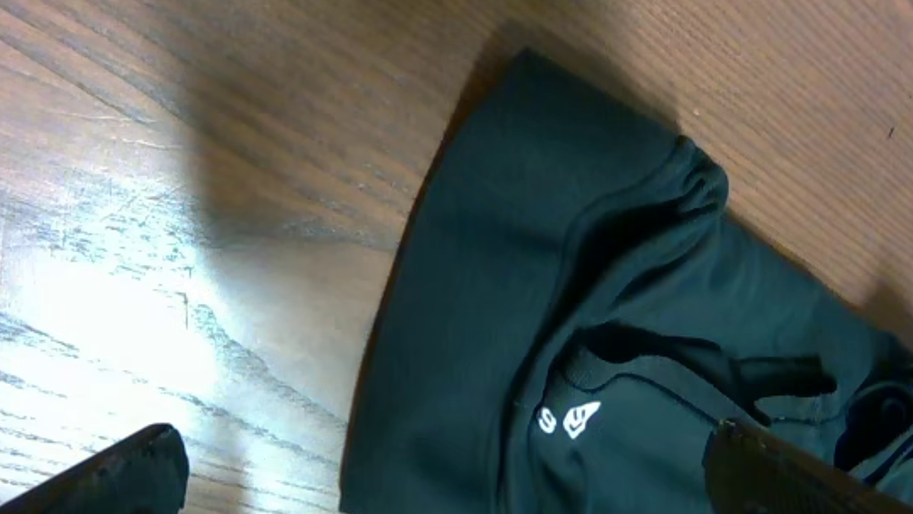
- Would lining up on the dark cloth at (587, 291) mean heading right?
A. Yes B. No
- A
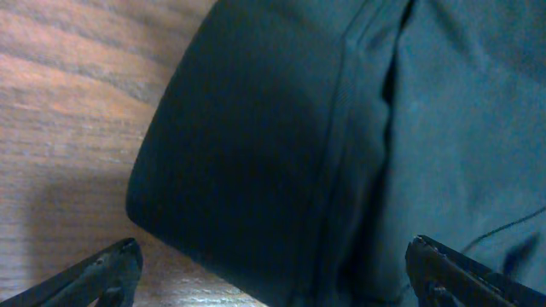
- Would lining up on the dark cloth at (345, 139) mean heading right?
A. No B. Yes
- B
